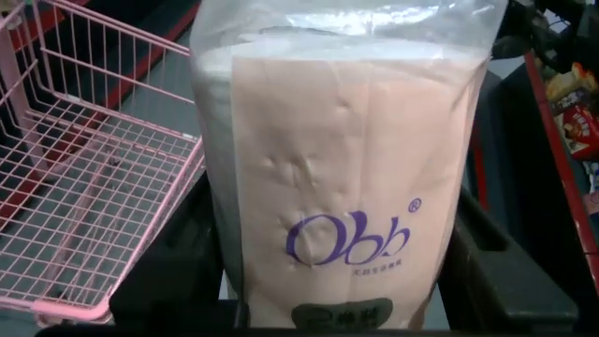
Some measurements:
- Please report the distance between the lens and point (546,90). No need to be exact.
- 1158mm
- Determine the distance from point (575,176) to point (592,138). No need to be exact.
- 131mm
- How far does the camera sit from point (581,197)? No need to be exact.
- 931mm
- Give the depth of point (582,212) relative to the camera. No need to be exact.
- 906mm
- Quick one: depth of point (556,76)? No need to be exact.
- 1138mm
